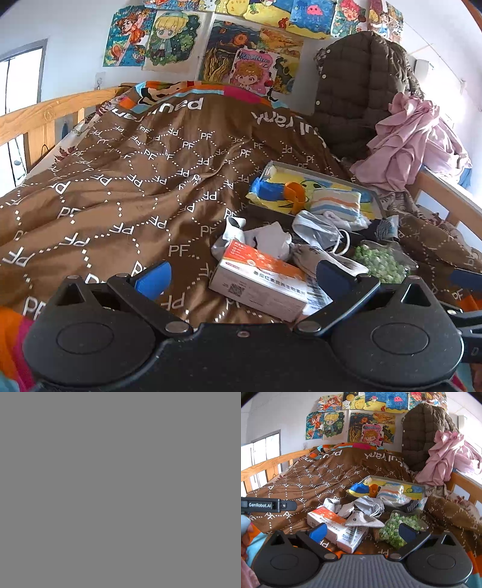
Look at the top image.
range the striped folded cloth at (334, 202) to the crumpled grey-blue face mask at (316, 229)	126 millimeters
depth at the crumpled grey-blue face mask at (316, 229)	390 millimeters
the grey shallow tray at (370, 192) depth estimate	638 millimeters
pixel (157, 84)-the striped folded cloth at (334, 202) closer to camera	the striped folded cloth at (334, 202)
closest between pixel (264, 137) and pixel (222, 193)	pixel (222, 193)
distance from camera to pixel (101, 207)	265 millimeters
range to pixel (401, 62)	666 millimeters
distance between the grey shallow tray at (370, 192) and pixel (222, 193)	472 millimeters
